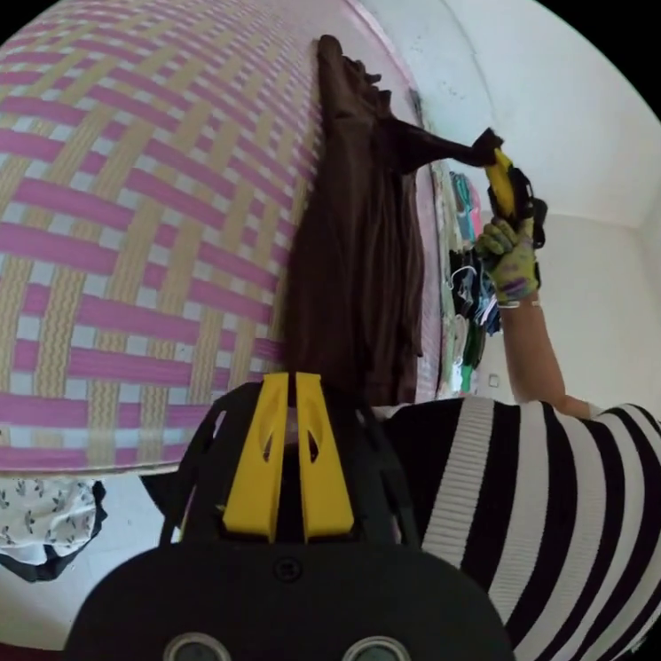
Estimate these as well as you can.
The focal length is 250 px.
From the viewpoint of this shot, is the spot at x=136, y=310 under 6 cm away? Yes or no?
no
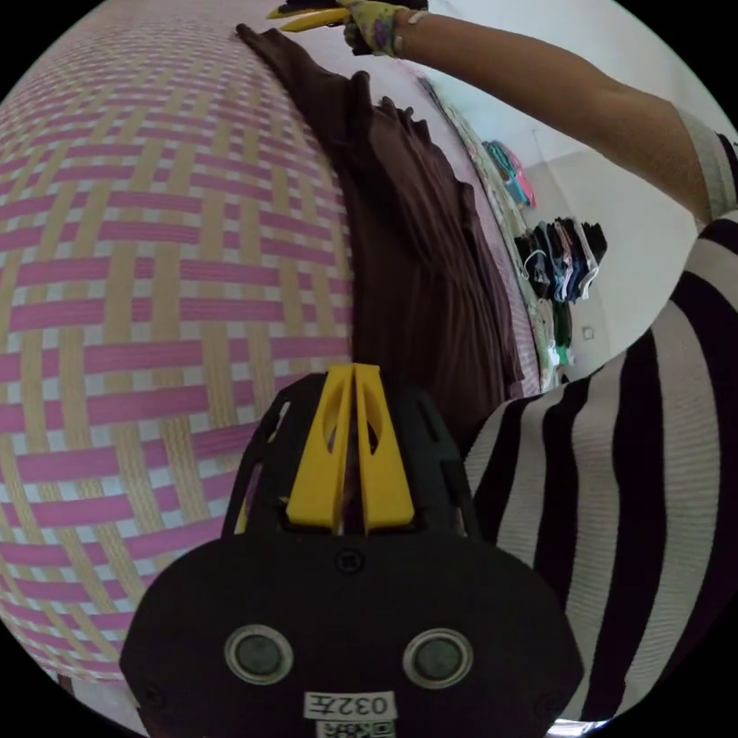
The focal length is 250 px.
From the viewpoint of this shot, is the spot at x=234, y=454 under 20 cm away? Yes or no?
yes
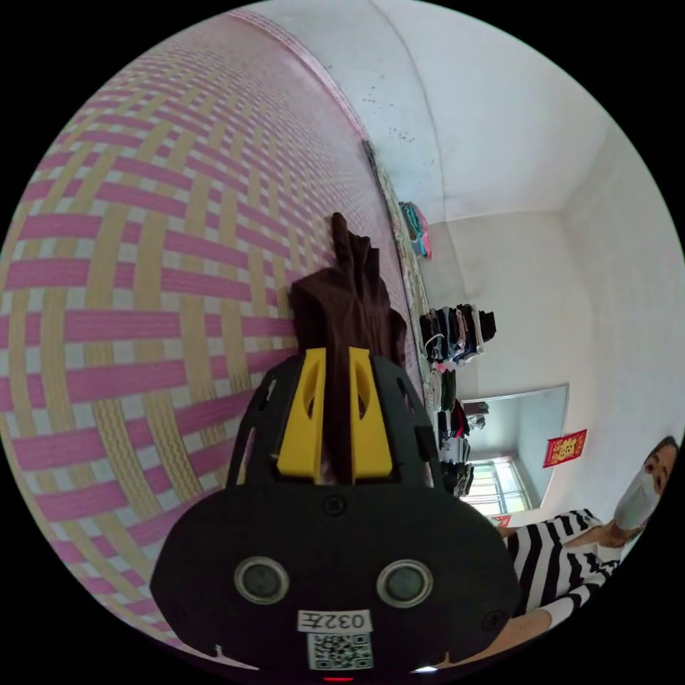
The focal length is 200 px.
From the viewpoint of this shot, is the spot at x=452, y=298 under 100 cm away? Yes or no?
no
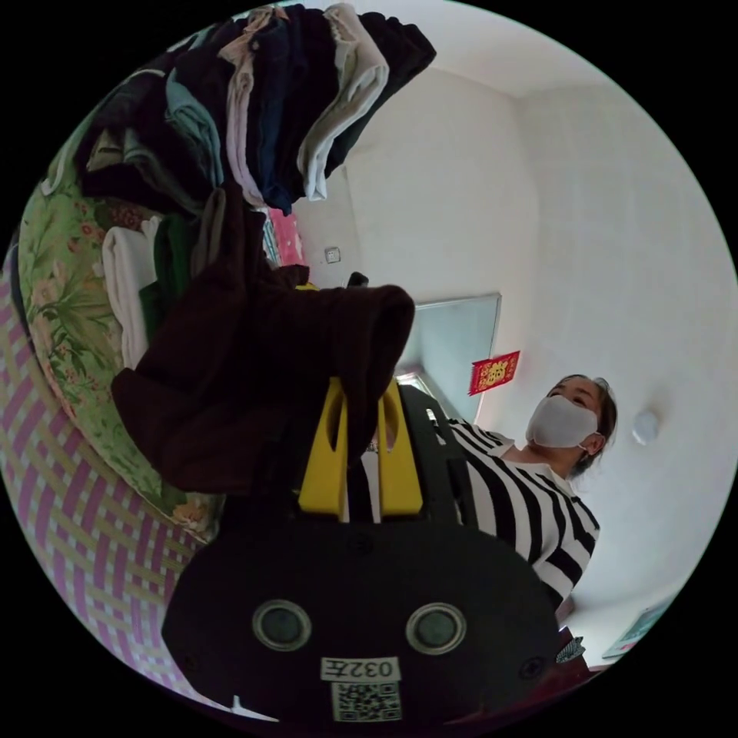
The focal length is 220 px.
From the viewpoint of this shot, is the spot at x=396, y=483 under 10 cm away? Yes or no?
yes
